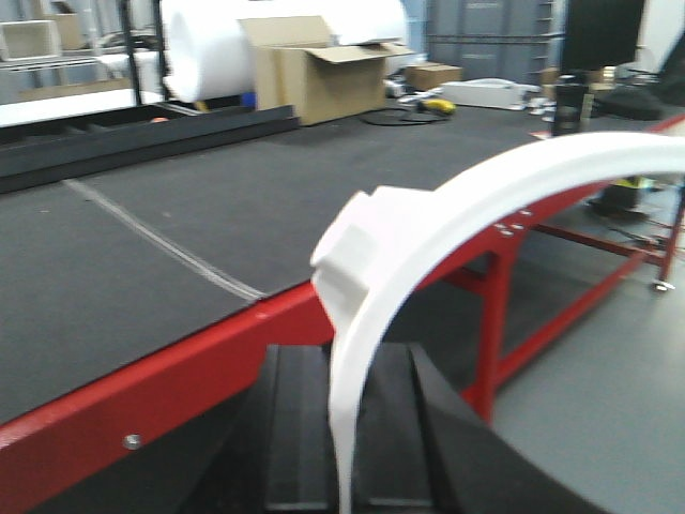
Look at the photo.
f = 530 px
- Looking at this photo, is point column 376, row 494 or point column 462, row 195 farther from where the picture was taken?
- Point column 462, row 195, it's more distant.
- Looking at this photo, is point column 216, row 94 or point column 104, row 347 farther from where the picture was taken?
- Point column 216, row 94, it's more distant.
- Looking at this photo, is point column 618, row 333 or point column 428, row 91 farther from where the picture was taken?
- Point column 428, row 91, it's more distant.
